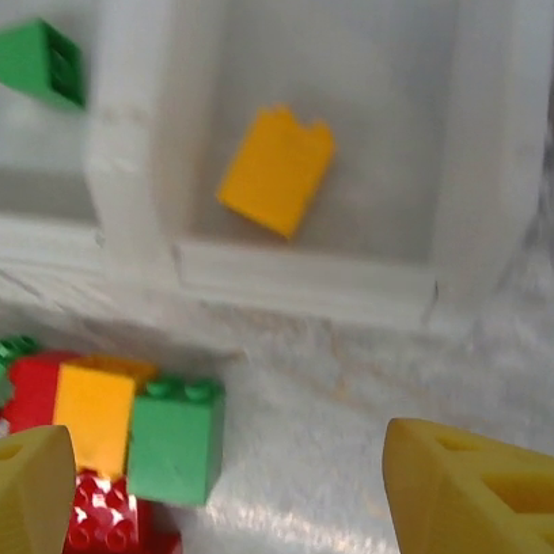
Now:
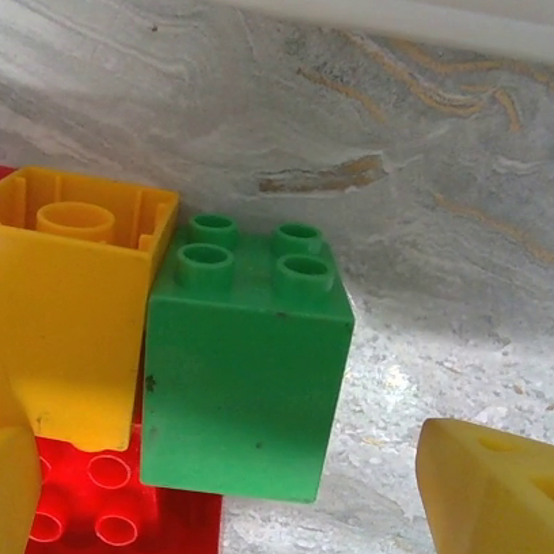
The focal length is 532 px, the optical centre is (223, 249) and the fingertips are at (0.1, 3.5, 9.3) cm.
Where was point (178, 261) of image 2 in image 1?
[148, 387]
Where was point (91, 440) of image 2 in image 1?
[107, 467]
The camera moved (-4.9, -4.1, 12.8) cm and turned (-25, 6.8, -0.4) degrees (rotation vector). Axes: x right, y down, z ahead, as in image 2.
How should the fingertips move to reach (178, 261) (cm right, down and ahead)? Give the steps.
In image 1: (148, 387)
Lens distortion: small
Corrected for the turn = (148, 387) rotated by (25, -6.8, 0.4) degrees = (83, 150)
Disparity in y = 150 - 261 = -111 px
Pixels from centre = 150 - 249 = -99 px
Depth = (focal length * move down - pixels from centre * move ahead) / disparity = (532 * (-4.1) - (-99) * 12.8) / (-111) = (-2181.2 - (-1267.2)) / (-111) = -914 / (-111) = 8.2 cm
Right of the camera = (x - centre x) * depth / focal length = (178 - 223) * 8.2 / 532 = -0.7 cm
Down from the camera = (y - centre y) * depth / focal length = (261 - 249) * 8.2 / 532 = 0.2 cm
Offset = (right, down, depth) - fingertips = (-0.7, 0.2, 8.2) - (0.1, 3.5, 9.3) = (-0.8, -3.3, -1.1) cm
Would the fingertips close on that exact spot? no
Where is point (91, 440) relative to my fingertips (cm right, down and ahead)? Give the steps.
In image 1: (107, 467)
Lens distortion: small
Corrected for the turn = (107, 467) rotated by (25, -6.8, 0.4) degrees = (49, 225)
Disparity in y = 225 - 440 = -215 px
Pixels from centre = 225 - 249 = -24 px
Depth = (focal length * move down - pixels from centre * move ahead) / disparity = (532 * (-4.1) - (-24) * 12.8) / (-215) = (-2181.2 - (-307.2)) / (-215) = -1874 / (-215) = 8.7 cm
Right of the camera = (x - centre x) * depth / focal length = (91 - 223) * 8.7 / 532 = -2.2 cm
Down from the camera = (y - centre y) * depth / focal length = (440 - 249) * 8.7 / 532 = 3.1 cm
Offset = (right, down, depth) - fingertips = (-2.2, 3.1, 8.7) - (0.1, 3.5, 9.3) = (-2.3, -0.4, -0.6) cm
Would the fingertips close on that exact spot? maybe
